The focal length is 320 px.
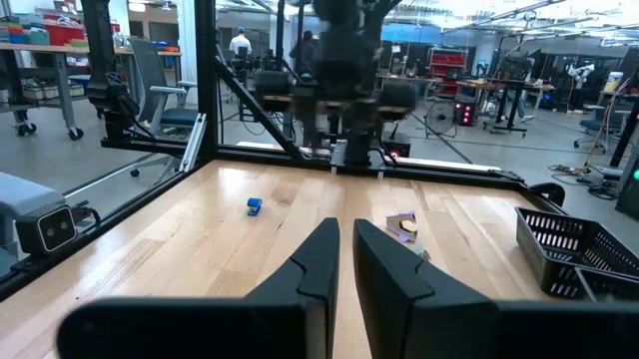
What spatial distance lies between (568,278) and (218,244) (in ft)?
1.40

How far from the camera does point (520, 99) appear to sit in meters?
4.71

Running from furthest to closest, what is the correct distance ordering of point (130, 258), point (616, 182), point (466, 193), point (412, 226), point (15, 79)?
point (616, 182) > point (15, 79) > point (466, 193) > point (412, 226) > point (130, 258)

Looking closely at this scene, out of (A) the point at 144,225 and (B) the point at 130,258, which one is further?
(A) the point at 144,225

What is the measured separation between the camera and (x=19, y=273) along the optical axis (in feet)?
1.13

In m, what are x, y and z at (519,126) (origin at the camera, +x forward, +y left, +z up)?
(5.051, -3.173, 0.844)

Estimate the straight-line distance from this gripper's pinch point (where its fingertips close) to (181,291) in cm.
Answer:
30.2

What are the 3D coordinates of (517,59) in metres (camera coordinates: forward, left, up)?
(4.412, -2.749, 1.659)

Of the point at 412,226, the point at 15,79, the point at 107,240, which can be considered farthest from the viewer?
the point at 15,79

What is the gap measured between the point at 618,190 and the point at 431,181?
3.84 m

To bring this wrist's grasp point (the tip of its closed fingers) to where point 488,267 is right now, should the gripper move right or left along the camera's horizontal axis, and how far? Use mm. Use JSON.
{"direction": "right", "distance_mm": 218}

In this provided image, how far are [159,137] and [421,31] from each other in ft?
14.52

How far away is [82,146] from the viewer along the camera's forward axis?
324.8 centimetres

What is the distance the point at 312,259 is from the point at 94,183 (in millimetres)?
2748

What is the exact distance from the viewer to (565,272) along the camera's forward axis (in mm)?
363

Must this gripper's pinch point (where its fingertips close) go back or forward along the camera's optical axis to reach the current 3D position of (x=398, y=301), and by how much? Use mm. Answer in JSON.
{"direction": "back", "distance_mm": 43}

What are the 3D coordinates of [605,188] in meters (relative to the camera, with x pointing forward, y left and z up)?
(3.405, -3.057, -0.098)

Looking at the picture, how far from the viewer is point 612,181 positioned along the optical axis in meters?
3.50

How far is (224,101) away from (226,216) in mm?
379

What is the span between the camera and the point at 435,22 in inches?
171.69

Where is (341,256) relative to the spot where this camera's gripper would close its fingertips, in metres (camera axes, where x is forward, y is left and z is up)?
(0.324, -0.022, -0.085)

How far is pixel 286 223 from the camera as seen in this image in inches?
19.96

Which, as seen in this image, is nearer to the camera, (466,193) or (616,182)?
(466,193)

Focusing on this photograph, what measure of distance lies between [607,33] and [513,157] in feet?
7.74

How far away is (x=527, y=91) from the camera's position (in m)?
4.79

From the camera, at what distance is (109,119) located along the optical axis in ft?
2.62

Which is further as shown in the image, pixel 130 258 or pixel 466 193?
pixel 466 193
